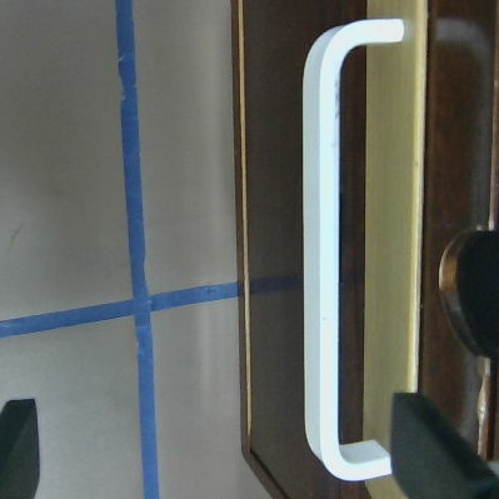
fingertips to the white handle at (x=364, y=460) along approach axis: 5.1 centimeters
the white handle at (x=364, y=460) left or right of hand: Right
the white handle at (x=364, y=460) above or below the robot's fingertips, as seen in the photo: Below
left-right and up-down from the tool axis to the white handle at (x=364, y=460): 6.1 centimeters to the right; 4.5 centimeters down
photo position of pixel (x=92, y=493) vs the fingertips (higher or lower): Lower
